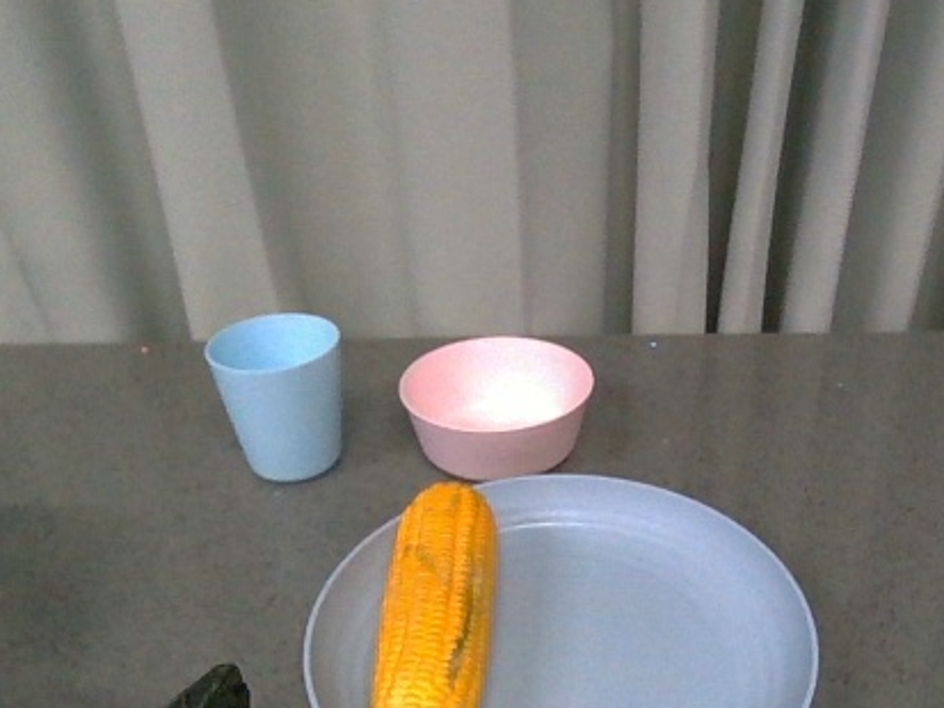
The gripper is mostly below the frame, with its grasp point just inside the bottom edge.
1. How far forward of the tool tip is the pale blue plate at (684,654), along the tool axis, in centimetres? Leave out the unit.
24.5
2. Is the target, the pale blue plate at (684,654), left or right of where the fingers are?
right
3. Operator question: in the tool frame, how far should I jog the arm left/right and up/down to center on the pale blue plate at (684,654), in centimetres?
5.4 to the right and 20.8 down
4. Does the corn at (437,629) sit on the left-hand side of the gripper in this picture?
Yes
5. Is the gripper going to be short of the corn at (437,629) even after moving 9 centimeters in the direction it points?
Yes
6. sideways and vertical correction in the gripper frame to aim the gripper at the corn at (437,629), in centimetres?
5.3 to the left and 17.0 down
